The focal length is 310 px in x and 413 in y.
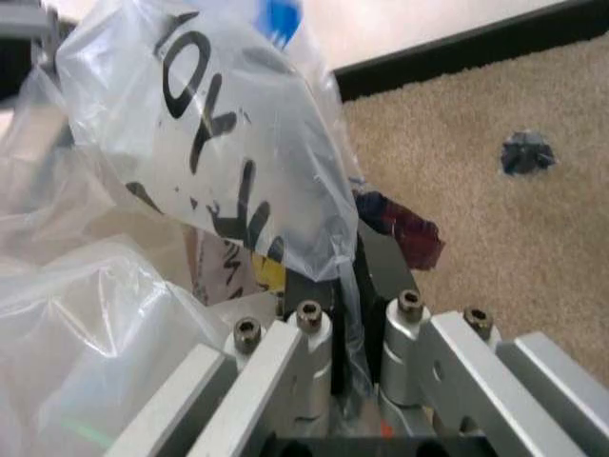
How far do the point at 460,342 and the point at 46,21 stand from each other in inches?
11.23

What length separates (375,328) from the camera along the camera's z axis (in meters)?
0.099

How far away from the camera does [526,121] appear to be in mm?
416

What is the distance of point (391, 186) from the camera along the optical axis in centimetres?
44.1

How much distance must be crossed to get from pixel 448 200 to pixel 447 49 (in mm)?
181

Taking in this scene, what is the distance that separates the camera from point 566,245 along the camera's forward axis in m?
0.344

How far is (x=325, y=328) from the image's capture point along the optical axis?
92 millimetres

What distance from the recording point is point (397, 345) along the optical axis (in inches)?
3.63

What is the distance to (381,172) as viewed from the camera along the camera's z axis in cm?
45.5

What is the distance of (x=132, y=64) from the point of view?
0.113 metres

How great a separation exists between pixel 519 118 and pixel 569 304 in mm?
201

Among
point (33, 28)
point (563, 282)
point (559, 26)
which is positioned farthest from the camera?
point (559, 26)

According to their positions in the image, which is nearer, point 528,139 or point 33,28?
point 33,28

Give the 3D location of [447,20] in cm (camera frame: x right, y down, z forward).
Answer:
(20.7, -22.2, 43.3)

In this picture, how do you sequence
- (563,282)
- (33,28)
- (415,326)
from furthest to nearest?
(563,282) → (33,28) → (415,326)

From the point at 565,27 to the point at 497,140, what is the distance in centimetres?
15.7

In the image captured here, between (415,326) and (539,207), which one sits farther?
(539,207)

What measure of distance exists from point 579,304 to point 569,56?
0.926ft

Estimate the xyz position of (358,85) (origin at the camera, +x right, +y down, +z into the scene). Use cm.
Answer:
(9.3, -17.7, 50.2)

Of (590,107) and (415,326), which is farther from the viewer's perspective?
(590,107)

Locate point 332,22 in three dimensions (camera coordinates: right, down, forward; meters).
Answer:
(0.045, -0.224, 0.443)

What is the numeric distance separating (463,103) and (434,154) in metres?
0.081

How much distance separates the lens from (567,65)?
428mm
